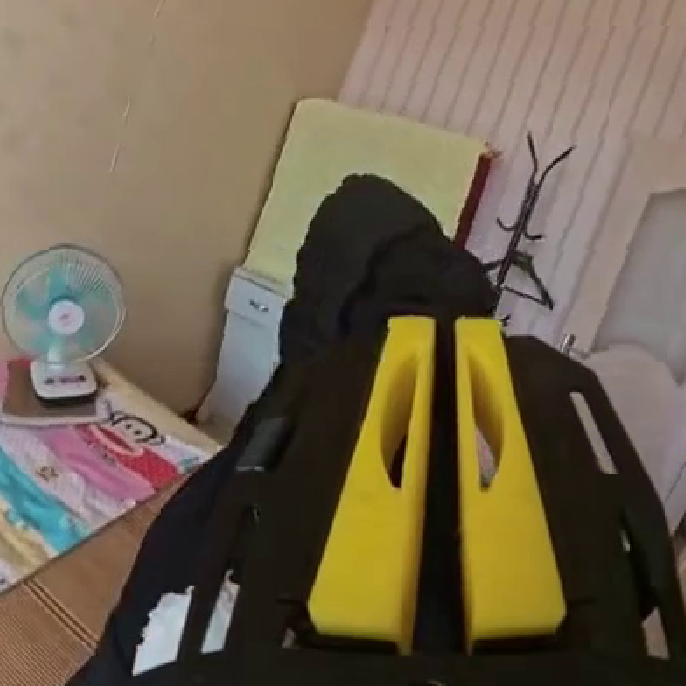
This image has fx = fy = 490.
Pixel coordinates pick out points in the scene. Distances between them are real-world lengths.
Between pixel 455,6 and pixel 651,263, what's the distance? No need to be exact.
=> Measured in 3D, the distance from pixel 455,6 to pixel 651,263 is 1.5 m.
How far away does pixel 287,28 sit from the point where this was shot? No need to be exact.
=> The depth at pixel 287,28 is 1.8 m.
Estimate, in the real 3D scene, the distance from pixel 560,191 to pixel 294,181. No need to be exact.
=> The actual distance between pixel 560,191 and pixel 294,181 is close to 1.2 m.
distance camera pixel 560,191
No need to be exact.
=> The camera is separated from pixel 560,191 by 1.9 m.
